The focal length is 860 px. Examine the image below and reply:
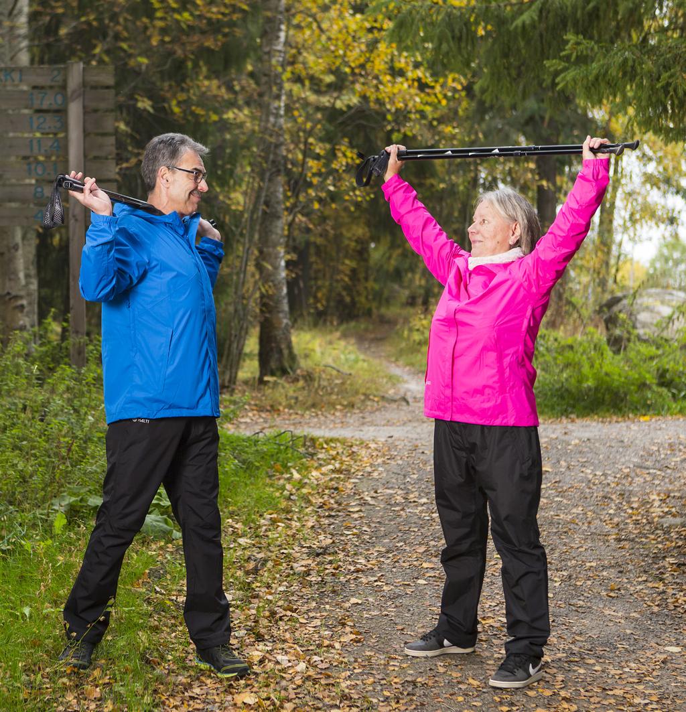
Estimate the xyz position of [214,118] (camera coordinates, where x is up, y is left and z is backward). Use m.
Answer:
(3.51, 1.91, -12.74)

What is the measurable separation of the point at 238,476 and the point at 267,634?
274 centimetres

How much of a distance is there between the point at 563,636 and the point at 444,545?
1454 millimetres

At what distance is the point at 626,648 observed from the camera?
13.1 feet

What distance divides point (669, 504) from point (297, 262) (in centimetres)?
1938

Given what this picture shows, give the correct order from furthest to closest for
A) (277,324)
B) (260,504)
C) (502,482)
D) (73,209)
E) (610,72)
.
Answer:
(277,324) > (73,209) > (260,504) > (610,72) > (502,482)

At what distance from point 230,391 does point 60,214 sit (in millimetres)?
8784

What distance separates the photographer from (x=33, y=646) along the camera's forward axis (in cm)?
360

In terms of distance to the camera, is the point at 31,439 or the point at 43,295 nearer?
the point at 31,439

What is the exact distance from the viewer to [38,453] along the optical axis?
18.2 feet

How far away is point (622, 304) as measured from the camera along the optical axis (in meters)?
13.5

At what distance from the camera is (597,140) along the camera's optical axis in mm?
3328

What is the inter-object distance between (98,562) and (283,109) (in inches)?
407

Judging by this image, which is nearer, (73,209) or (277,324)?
(73,209)

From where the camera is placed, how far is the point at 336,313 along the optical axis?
26.5 m

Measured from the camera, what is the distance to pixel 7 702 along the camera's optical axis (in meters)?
3.18

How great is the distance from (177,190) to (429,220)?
1136 mm

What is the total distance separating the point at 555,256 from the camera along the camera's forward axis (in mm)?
3361

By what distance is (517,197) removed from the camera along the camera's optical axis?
3648 millimetres

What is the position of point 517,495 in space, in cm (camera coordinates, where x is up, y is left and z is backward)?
(-56, -70, -347)

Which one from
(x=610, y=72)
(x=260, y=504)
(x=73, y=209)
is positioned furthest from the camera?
(x=73, y=209)

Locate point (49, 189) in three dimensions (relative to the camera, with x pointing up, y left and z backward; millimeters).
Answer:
(1489, 2616, -7676)

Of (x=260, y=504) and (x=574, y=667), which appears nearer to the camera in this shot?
(x=574, y=667)
